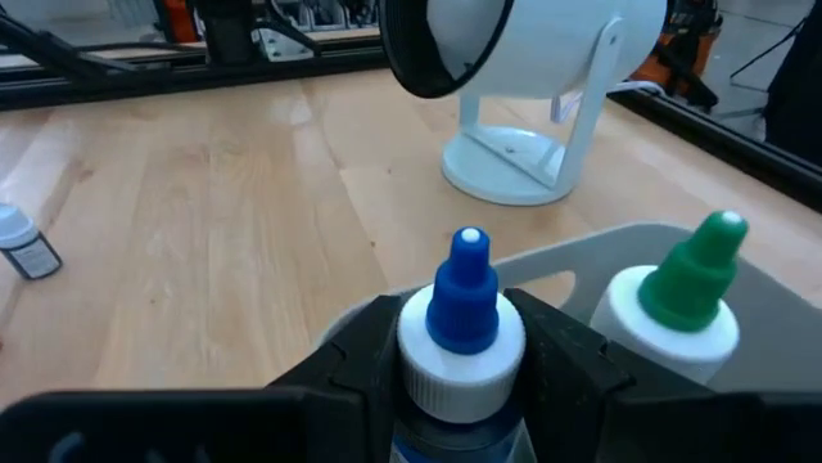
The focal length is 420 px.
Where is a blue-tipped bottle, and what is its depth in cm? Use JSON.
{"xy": [463, 309], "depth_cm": 7.7}
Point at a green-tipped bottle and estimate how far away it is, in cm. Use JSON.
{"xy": [687, 290], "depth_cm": 8.3}
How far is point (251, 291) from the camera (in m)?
0.228
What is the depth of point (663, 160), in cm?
34.7
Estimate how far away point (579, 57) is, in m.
0.222
